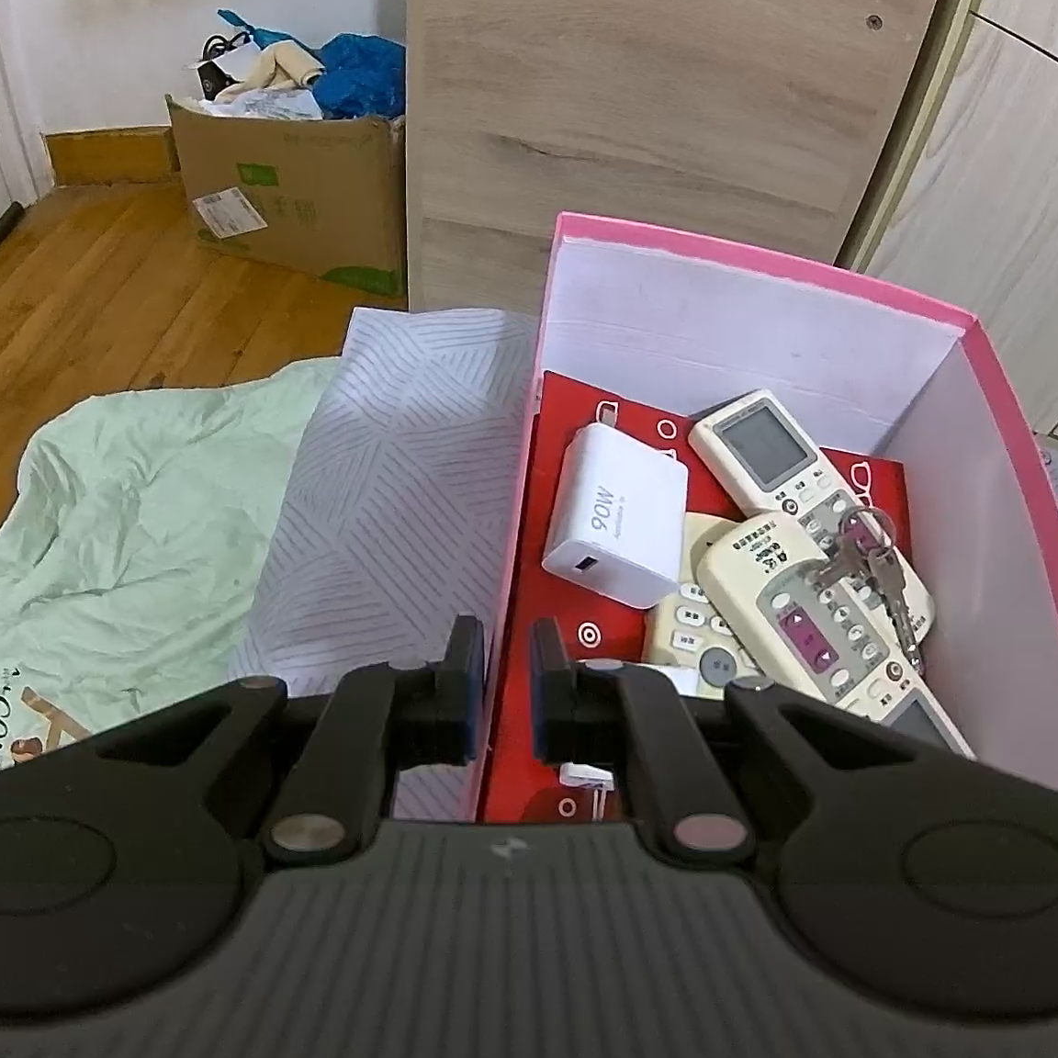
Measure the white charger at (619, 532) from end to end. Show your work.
Physical size ~ 6.3 cm
Edges: (604, 597), (640, 442)
Size in pixels = sqrt((640 - 604)**2 + (597 - 442)**2) = 159 px
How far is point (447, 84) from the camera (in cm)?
56.0
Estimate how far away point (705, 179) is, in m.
0.590
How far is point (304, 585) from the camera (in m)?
0.276
